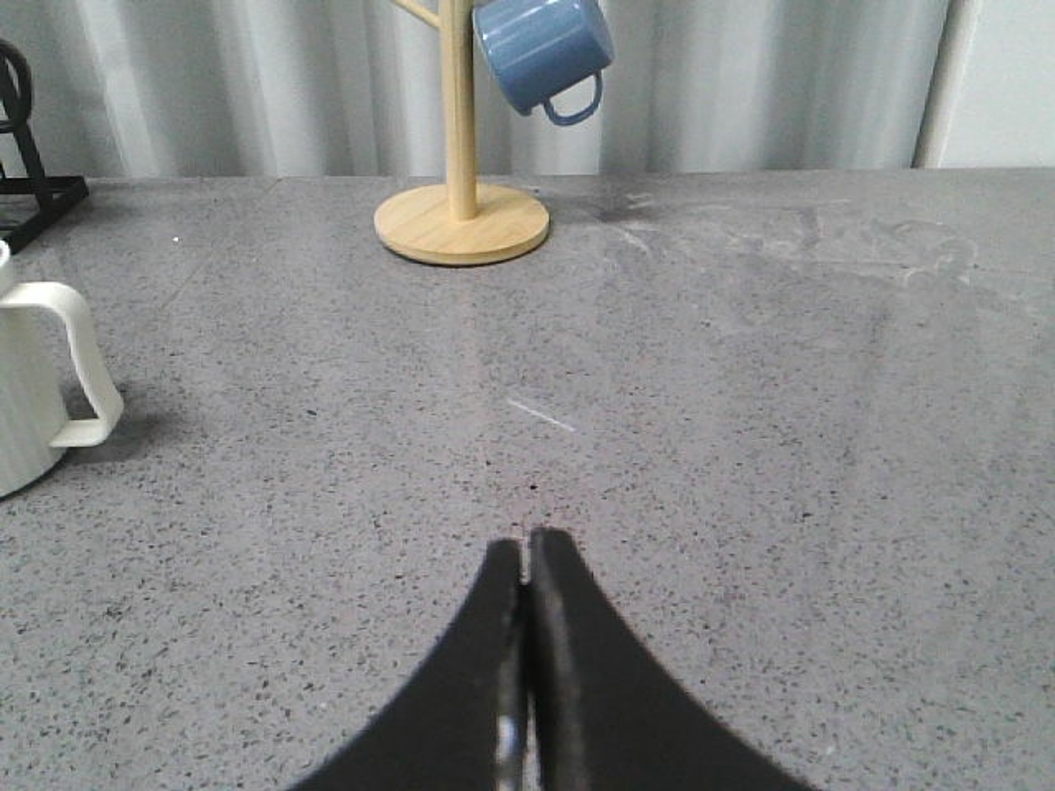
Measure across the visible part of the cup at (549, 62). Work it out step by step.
Physical size ≈ 7.7 cm
Edges: (488, 62), (609, 62)
Size in pixels = 609 - 488 = 121 px
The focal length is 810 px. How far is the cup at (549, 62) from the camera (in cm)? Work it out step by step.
Depth = focal length × physical size / size in pixels = 810 × 7.7 / 121 = 51.5 cm
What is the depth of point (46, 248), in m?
0.584
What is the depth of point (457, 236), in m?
0.561
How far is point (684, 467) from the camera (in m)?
0.365
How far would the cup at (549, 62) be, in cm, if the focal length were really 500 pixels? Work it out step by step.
Depth = focal length × physical size / size in pixels = 500 × 7.7 / 121 = 31.8 cm
